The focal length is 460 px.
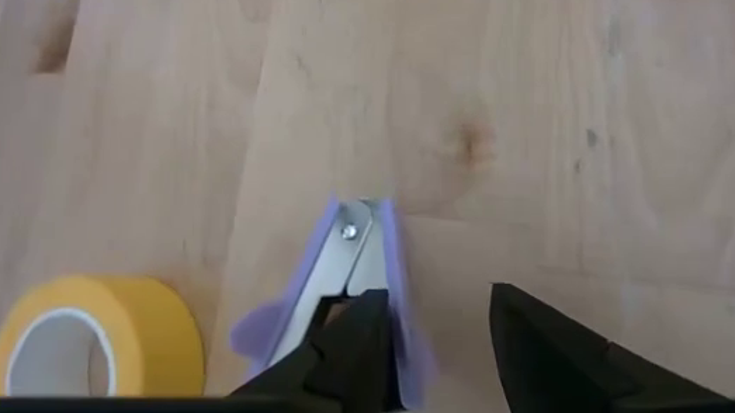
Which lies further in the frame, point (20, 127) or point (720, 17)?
point (20, 127)

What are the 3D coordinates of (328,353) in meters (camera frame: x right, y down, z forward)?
(-0.006, 0.022, 0.069)

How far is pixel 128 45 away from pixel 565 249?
16.8cm

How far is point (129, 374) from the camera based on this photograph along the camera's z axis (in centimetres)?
12.8

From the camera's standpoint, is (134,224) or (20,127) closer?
(134,224)

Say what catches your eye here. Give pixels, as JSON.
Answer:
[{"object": "staple remover", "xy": [350, 285]}]

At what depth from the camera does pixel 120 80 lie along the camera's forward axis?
17.4 cm

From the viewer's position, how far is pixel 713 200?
103mm

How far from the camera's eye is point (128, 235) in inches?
6.45

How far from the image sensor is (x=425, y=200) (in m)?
0.13

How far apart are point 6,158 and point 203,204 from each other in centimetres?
9.9

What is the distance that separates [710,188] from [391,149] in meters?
0.08

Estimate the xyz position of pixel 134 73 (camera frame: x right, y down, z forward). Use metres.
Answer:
(-0.085, -0.049, 0.172)

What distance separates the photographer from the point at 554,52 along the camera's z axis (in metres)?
0.12

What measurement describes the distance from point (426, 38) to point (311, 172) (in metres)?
0.05

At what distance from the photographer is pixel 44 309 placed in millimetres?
138

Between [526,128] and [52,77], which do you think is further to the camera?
[52,77]

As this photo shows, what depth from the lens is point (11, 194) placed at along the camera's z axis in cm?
18.7
